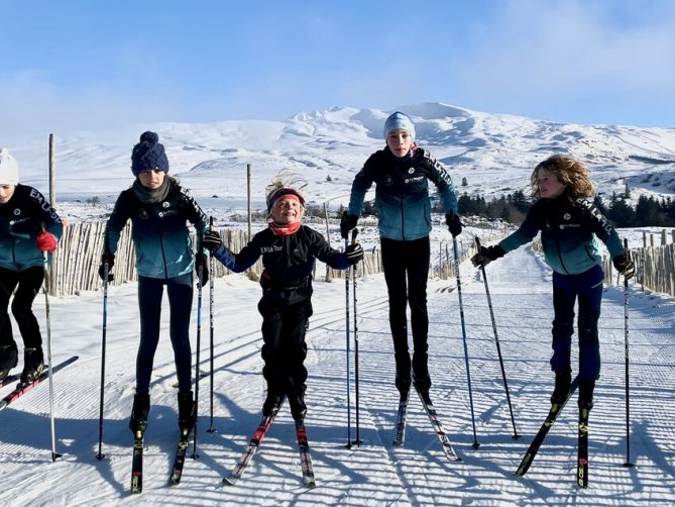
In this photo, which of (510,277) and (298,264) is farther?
(510,277)

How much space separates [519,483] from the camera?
368cm

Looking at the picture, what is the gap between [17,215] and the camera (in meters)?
5.30

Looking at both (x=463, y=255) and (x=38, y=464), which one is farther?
(x=463, y=255)

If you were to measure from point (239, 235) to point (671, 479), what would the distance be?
2155cm

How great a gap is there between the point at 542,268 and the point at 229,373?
30.8 metres

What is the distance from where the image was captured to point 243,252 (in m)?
4.48

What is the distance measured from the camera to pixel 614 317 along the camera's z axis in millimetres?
11939

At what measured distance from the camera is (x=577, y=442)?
14.2 ft

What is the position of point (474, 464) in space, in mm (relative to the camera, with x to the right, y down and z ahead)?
(855, 1311, 4030)

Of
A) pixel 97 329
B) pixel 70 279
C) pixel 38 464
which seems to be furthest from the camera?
pixel 70 279

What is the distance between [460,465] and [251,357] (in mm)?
4157

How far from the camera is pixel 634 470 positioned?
12.5ft

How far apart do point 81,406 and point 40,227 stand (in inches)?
60.1

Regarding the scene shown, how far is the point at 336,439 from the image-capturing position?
4.62 m

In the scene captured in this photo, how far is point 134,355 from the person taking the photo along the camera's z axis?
762 cm

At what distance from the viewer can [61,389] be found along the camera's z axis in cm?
612

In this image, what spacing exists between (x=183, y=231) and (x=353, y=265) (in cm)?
120

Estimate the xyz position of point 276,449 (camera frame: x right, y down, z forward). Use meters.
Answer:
(-0.40, 1.30, 4.39)

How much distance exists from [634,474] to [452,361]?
388cm

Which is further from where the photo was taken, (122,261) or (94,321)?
(122,261)

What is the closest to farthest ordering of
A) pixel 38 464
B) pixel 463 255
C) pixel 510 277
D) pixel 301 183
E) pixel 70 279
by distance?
pixel 38 464 < pixel 301 183 < pixel 70 279 < pixel 510 277 < pixel 463 255

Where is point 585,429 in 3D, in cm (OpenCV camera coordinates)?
(152, 108, 391)
